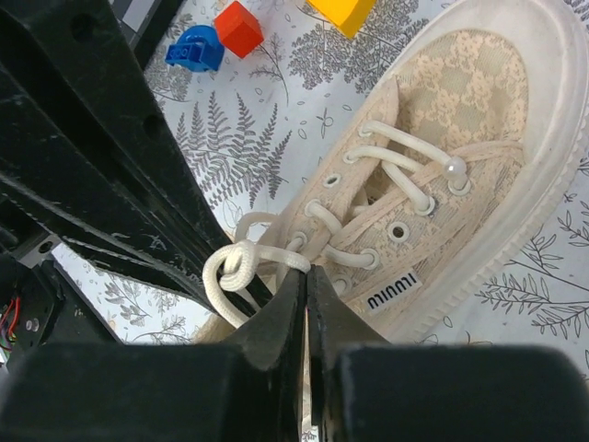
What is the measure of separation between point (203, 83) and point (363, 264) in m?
0.251

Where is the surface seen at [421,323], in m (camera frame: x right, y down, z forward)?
(0.060, 0.048, 0.185)

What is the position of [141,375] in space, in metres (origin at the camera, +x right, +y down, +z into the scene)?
(-0.012, 0.013, 0.032)

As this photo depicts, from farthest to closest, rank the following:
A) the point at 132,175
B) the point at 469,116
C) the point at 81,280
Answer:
1. the point at 81,280
2. the point at 469,116
3. the point at 132,175

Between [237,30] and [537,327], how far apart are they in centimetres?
27.5

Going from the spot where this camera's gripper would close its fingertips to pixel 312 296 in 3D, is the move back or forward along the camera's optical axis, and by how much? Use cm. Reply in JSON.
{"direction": "back", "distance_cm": 3.9}

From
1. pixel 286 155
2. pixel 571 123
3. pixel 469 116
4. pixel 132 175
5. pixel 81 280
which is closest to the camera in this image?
pixel 132 175

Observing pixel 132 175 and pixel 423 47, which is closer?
pixel 132 175

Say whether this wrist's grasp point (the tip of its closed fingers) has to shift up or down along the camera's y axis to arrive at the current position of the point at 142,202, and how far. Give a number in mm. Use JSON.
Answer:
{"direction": "up", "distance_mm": 26}

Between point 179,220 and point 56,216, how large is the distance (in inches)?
1.65

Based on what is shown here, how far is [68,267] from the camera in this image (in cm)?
41.5

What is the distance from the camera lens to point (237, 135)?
0.310 m

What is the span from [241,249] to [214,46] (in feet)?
0.840

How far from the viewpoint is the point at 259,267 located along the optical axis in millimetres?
157

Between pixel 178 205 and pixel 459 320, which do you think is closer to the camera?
pixel 178 205

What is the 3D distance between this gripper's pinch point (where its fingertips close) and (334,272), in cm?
2.0

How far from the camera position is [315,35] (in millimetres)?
284

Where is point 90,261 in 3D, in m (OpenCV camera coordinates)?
(-0.084, 0.017, 0.167)

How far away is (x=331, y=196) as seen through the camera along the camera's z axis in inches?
6.73

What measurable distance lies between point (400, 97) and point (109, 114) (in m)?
0.130

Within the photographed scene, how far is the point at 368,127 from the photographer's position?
0.179 meters

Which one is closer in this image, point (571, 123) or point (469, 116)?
point (571, 123)

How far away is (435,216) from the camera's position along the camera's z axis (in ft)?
0.524

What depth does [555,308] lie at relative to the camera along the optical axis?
0.573 feet

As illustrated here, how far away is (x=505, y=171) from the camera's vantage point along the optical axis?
0.155 m

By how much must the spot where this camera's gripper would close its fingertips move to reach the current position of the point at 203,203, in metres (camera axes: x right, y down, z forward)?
(-0.036, -0.026, -0.009)

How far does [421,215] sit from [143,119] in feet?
0.357
